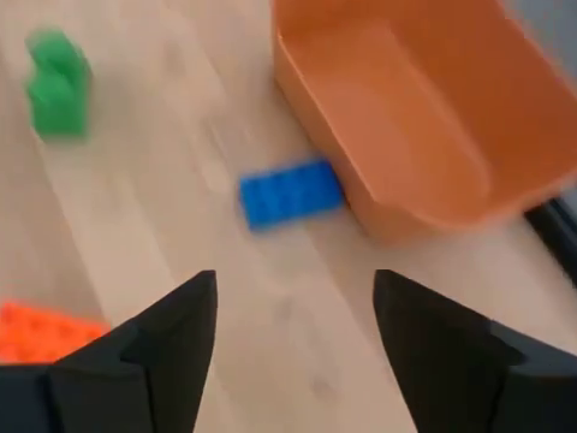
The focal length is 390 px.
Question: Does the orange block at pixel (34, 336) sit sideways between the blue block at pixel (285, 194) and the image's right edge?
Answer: no

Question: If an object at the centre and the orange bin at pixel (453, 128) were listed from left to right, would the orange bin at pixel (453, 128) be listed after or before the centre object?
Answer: after

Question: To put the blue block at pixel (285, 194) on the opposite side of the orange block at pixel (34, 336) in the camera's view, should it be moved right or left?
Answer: left

